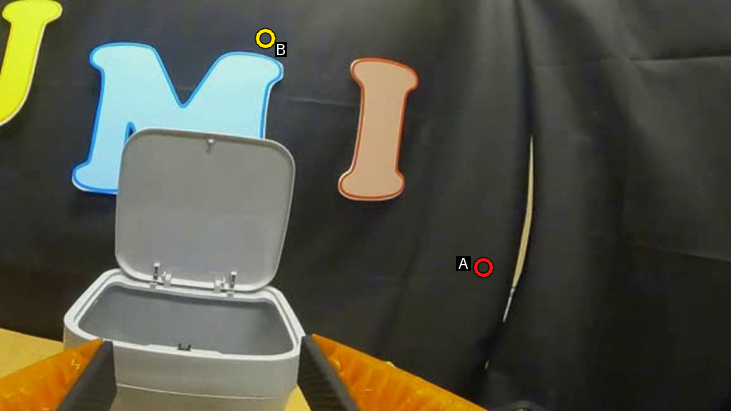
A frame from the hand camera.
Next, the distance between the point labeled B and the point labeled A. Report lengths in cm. 66.4 centimetres
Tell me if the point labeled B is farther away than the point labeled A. No
